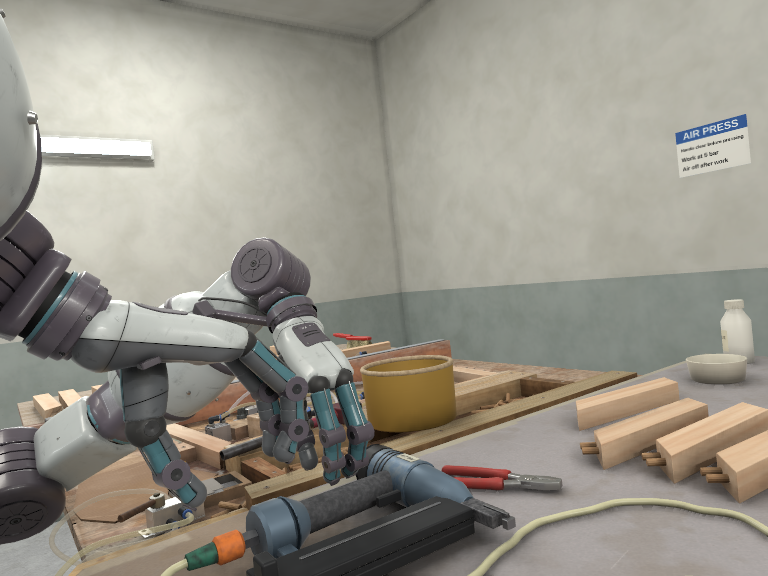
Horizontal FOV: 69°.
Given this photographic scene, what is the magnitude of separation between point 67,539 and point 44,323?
3044mm

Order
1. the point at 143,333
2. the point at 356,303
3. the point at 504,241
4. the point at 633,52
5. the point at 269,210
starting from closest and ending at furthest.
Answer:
the point at 143,333, the point at 633,52, the point at 504,241, the point at 269,210, the point at 356,303

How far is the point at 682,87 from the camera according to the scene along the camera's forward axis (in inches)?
100.83

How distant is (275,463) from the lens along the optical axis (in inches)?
42.42

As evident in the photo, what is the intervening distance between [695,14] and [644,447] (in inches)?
96.05

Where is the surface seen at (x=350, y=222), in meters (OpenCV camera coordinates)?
(-0.253, -0.494, 4.215)

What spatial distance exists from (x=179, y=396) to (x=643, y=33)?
2.832 m

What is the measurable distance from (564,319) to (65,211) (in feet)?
9.485

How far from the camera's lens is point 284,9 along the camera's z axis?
148.36 inches

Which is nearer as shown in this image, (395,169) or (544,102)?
(544,102)

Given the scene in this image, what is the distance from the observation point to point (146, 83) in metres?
3.419

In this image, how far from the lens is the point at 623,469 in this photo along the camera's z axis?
0.750 m

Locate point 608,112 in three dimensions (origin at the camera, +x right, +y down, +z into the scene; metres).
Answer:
(1.152, -0.901, 2.869)

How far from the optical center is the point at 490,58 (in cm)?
347.4

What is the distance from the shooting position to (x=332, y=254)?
13.493 ft

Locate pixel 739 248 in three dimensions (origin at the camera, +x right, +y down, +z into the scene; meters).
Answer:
(1.548, -0.172, 2.434)

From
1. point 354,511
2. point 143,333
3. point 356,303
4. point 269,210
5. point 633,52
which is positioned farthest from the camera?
point 356,303

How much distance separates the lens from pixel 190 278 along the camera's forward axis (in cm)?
351.6

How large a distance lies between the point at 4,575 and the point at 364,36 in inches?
157.93

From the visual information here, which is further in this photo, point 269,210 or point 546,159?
point 269,210

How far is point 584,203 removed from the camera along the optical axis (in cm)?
303.5

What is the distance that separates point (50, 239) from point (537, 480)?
60.3cm

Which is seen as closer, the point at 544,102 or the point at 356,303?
the point at 544,102
